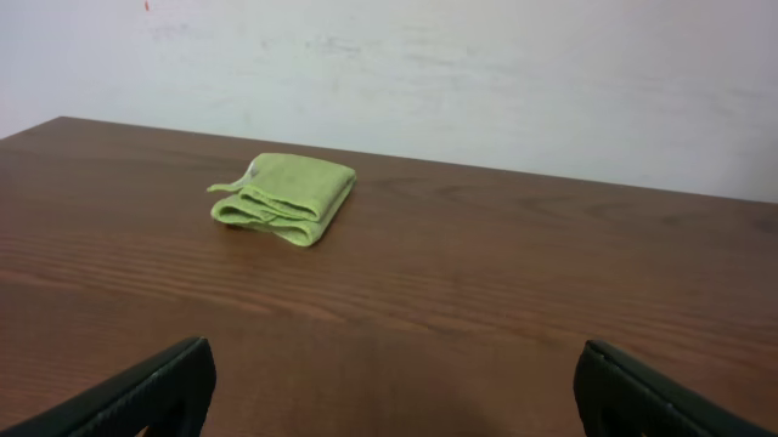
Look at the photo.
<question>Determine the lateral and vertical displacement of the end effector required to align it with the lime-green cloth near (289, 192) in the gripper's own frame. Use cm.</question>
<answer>left: 10.8 and down: 8.5</answer>
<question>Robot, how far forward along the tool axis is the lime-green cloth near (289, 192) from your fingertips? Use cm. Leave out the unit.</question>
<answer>31.4</answer>
